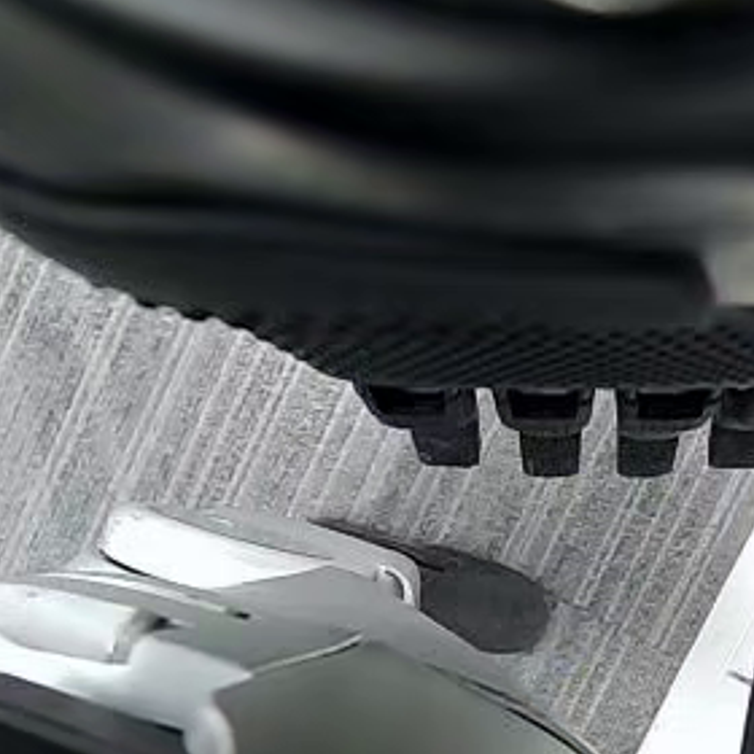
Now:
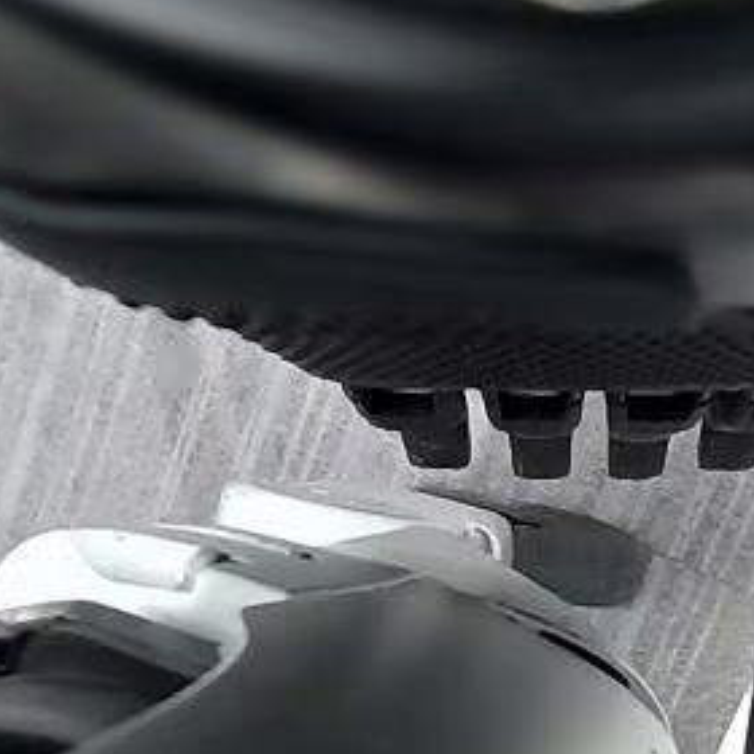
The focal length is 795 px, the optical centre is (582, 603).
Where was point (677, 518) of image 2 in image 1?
[583, 567]
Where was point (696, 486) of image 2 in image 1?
[604, 535]
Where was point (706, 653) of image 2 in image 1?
[607, 701]
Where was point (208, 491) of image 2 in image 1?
[81, 509]
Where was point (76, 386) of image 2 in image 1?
out of view
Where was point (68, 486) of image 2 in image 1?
out of view
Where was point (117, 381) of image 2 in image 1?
out of view
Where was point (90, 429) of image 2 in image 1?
out of view
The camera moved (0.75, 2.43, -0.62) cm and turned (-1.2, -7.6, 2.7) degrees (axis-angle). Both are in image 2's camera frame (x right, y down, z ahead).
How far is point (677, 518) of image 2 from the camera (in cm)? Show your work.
In image 1: (583, 567)
Lens distortion: small
Without the rotation = (583, 567) rotated by (1.2, 7.6, -2.7) degrees = (687, 547)
Shift in y = 547 - 518 = 29 px
Pixels from centre = 547 - 603 = -56 px
Depth = (focal length * move down - pixels from centre * move ahead) / shift = (795 * 2.43 - (-56) * (-0.62)) / 29 = (1931.85 - 34.72) / 29 = 1897.13 / 29 = 65.4 cm
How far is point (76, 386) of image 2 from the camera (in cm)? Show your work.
In image 1: out of view, so can't triangulate
Estimated depth ≈ 62.0 cm
